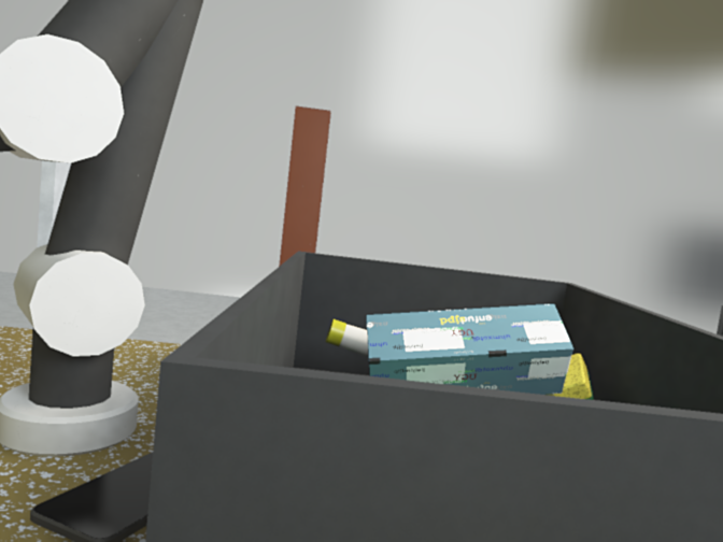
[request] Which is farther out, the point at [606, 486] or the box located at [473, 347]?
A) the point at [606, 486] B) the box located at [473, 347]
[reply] B
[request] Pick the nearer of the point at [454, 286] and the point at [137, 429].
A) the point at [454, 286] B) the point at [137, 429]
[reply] B
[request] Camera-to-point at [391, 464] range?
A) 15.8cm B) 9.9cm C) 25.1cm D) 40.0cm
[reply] C
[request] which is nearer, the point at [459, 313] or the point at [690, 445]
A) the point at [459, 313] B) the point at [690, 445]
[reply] B
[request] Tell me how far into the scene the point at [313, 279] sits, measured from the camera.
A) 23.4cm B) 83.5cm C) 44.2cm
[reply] B
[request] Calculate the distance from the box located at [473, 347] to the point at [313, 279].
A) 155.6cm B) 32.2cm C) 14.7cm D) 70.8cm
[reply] B
